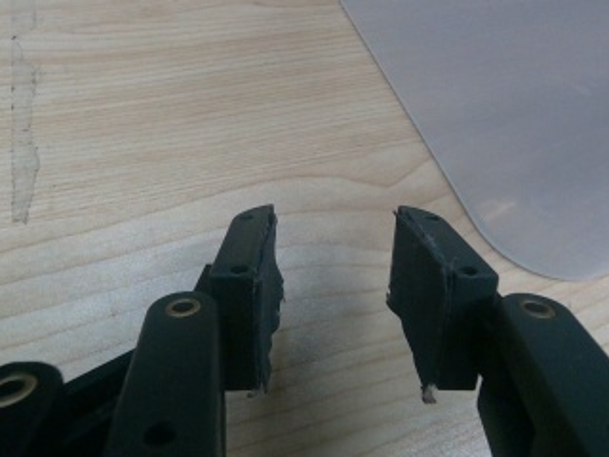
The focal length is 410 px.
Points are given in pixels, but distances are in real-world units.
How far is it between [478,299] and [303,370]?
0.055 metres

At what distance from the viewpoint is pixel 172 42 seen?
17.1 centimetres

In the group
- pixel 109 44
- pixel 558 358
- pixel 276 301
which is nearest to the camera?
pixel 558 358

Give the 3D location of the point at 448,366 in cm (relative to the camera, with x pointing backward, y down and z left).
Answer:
(-7.8, 2.6, -2.7)

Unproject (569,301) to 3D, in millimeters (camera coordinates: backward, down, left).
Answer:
(-125, 22, -80)

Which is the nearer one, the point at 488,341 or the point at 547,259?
the point at 488,341

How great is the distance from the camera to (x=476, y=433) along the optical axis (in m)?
0.105

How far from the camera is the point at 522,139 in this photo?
0.155 metres

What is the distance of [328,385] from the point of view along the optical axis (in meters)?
0.109

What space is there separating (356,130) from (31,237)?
114 millimetres

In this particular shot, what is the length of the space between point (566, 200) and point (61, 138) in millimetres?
178

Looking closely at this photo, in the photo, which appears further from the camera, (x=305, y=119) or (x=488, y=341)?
(x=305, y=119)

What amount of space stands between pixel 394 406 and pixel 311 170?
0.078m

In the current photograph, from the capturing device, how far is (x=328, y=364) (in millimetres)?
112

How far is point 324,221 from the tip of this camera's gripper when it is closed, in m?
0.023

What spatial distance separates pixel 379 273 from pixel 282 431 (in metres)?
0.052

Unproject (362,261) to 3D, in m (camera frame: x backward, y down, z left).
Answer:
(-0.128, 0.010, -0.018)

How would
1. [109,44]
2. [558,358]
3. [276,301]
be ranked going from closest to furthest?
1. [558,358]
2. [276,301]
3. [109,44]

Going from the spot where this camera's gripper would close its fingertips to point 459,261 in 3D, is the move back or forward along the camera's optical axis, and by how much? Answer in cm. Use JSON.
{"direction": "back", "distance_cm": 3.6}

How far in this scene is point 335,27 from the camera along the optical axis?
18.1 cm

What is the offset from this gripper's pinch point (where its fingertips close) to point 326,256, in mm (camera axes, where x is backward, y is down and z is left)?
(-14, 1, 1)

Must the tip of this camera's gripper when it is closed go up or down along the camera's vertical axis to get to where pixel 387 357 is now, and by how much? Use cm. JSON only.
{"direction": "down", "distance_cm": 2.7}

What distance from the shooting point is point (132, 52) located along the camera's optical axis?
16.7 cm

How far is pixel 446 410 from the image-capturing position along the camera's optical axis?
107 mm

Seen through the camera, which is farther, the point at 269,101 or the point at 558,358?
the point at 269,101

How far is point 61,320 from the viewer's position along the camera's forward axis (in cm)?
11.4

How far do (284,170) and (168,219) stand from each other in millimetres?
42
